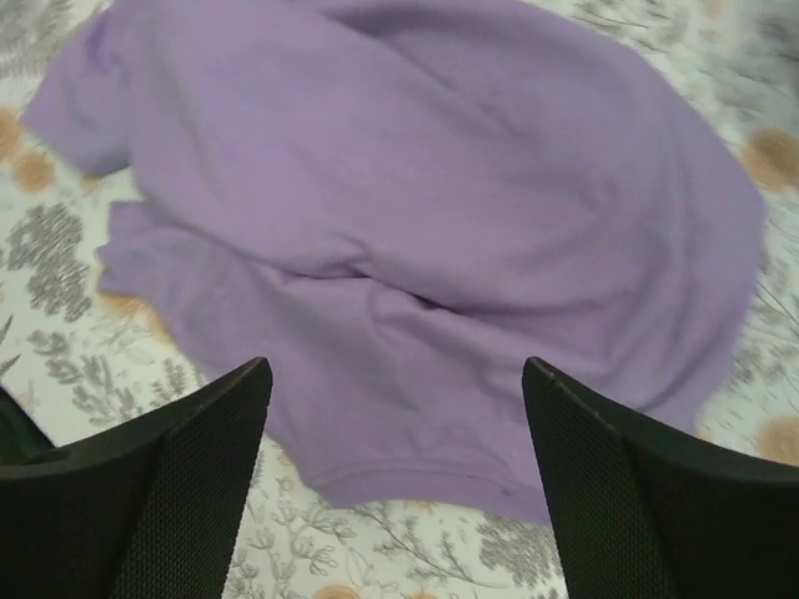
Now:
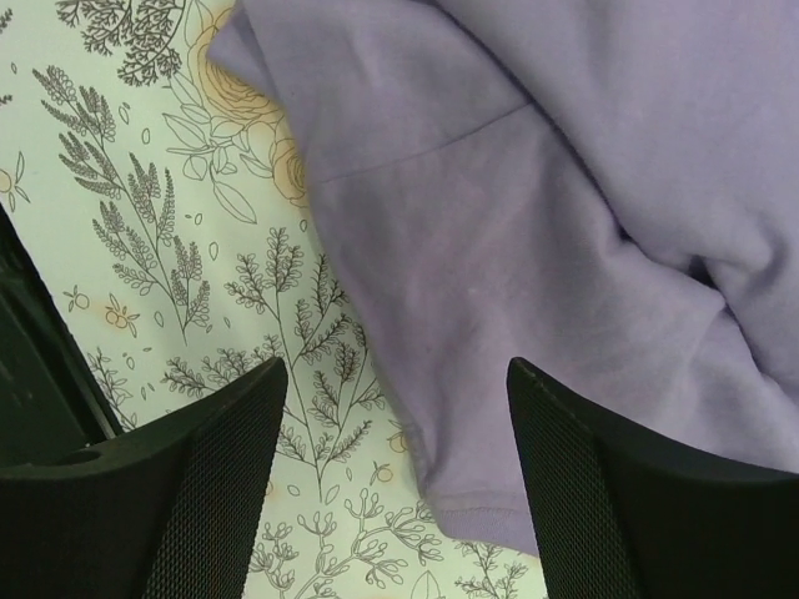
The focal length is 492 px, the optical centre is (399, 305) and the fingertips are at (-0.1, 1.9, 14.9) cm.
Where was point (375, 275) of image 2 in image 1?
[215, 359]
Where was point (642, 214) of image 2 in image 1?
[288, 261]
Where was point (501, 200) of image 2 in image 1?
[237, 286]
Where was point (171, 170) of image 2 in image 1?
[102, 355]
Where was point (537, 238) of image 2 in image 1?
[263, 296]
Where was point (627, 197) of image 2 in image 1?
[273, 257]
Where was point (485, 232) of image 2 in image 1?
[242, 306]
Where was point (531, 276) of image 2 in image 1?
[279, 317]
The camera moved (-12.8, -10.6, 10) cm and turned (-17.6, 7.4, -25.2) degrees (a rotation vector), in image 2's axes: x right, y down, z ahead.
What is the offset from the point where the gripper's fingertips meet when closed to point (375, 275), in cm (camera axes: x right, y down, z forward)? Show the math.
Same point in image 1: (215, 359)
Lens distortion: small
Corrected for the turn = (215, 359) rotated by (17.6, -7.4, 25.2) degrees = (159, 101)
Shift in x = 159 - 375 = -216 px
Pixels from centre = 159 - 399 = -240 px
Depth = (focal length * move right - pixels from centre * move ahead) / shift = (492 * (-12.8) - (-240) * 10) / (-216) = (-6297.6 - (-2400)) / (-216) = -3897.6 / (-216) = 18.0 cm
Right of the camera = (x - centre x) * depth / focal length = (375 - 399) * 18.0 / 492 = -0.9 cm
Down from the camera = (y - centre y) * depth / focal length = (275 - 305) * 18.0 / 492 = -1.1 cm
From the fingertips = (right, down, depth) - fingertips = (-0.9, -1.1, 18.0) - (-0.1, 1.9, 14.9) = (-0.8, -3.0, 3.1) cm
Would closing now pinch that exact spot? no
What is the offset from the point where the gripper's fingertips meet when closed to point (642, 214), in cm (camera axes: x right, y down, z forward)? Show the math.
Same point in image 1: (288, 261)
Lens distortion: small
Corrected for the turn = (288, 261) rotated by (17.6, -7.4, 25.2) degrees = (276, 33)
Shift in x = 276 - 642 = -366 px
Pixels from centre = 276 - 399 = -123 px
Depth = (focal length * move right - pixels from centre * move ahead) / shift = (492 * (-12.8) - (-123) * 10) / (-366) = (-6297.6 - (-1230)) / (-366) = -5067.6 / (-366) = 13.8 cm
Right of the camera = (x - centre x) * depth / focal length = (642 - 399) * 13.8 / 492 = 6.8 cm
Down from the camera = (y - centre y) * depth / focal length = (214 - 305) * 13.8 / 492 = -2.6 cm
From the fingertips = (right, down, depth) - fingertips = (6.8, -2.6, 13.8) - (-0.1, 1.9, 14.9) = (6.9, -4.5, -1.1) cm
Would closing now pinch that exact spot? no
